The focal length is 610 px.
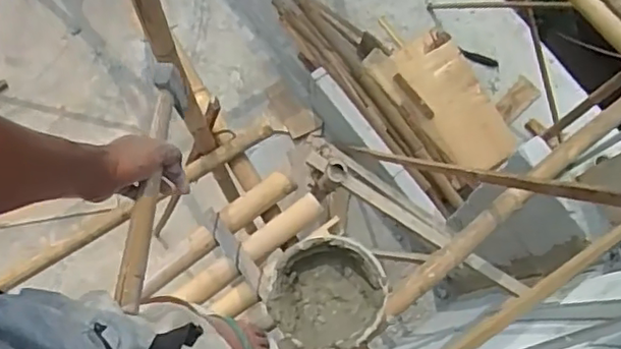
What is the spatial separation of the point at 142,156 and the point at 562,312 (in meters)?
1.025

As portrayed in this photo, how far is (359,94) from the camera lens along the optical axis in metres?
2.903

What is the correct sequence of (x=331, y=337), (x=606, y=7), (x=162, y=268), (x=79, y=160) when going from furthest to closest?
1. (x=606, y=7)
2. (x=162, y=268)
3. (x=331, y=337)
4. (x=79, y=160)

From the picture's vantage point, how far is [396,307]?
1394 millimetres

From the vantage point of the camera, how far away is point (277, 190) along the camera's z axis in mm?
1454

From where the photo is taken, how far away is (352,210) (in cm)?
281.0

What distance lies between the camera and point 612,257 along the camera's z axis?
148.1 cm

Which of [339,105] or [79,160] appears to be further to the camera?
[339,105]

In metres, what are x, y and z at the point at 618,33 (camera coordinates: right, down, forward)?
(0.790, -0.363, 1.575)

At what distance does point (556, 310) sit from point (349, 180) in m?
0.670

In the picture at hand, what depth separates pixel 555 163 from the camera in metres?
1.553

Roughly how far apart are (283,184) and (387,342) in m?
1.617

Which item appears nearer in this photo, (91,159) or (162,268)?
(91,159)

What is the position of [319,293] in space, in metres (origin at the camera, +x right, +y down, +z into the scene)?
(0.019, 0.258, 1.325)

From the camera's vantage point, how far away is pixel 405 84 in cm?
289.9

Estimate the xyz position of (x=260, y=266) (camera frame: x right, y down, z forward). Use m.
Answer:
(-0.118, 0.214, 1.432)

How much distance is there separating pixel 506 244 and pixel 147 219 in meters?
1.726

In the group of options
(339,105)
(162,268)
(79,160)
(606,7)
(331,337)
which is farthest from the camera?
(339,105)

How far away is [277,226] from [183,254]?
22.5cm

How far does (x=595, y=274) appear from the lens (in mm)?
1477

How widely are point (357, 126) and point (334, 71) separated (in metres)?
0.298

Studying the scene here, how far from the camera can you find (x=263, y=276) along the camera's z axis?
1401 millimetres

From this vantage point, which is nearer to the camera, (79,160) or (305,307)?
(79,160)
